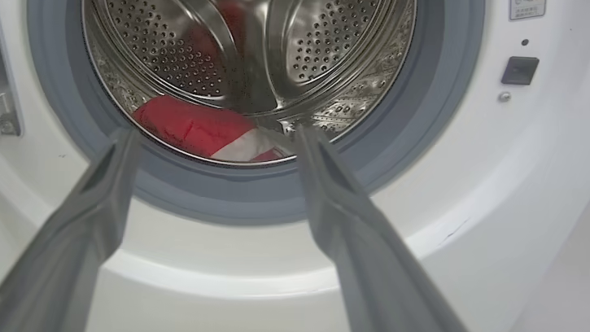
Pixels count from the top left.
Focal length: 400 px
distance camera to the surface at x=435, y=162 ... 380 mm.
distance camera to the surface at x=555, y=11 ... 309 mm.
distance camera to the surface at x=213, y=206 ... 385 mm.
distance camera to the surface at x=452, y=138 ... 367 mm.
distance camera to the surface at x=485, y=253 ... 424 mm.
